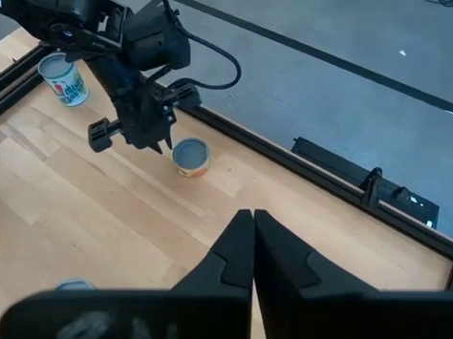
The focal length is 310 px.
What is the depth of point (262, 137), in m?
0.581
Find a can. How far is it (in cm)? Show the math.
Pixel: (60, 73)
Endpoints: (52, 88), (77, 69)
Size in pixels = √((77 − 52)² + (88 − 69)²) = 31 px
Real size ≈ 6.1 cm
Distance from the camera = focal length × real size / size in pixels = 310 × 6.1 / 31 = 61.0 cm
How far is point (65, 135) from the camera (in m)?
0.611
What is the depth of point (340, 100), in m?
1.702
